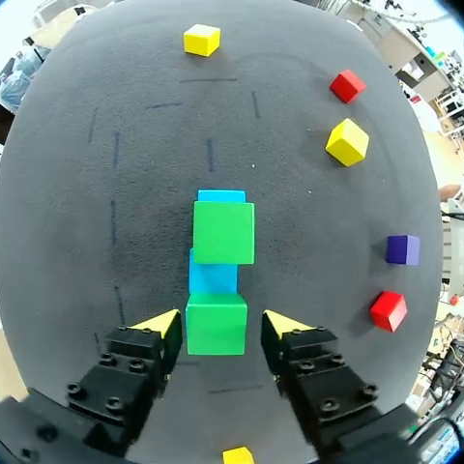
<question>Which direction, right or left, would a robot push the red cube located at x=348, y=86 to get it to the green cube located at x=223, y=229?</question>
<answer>left</answer>
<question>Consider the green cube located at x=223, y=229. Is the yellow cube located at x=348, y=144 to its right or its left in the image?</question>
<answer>right</answer>
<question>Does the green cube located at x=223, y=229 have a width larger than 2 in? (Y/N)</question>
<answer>N</answer>
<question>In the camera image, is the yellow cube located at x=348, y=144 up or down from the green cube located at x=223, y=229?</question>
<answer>up</answer>
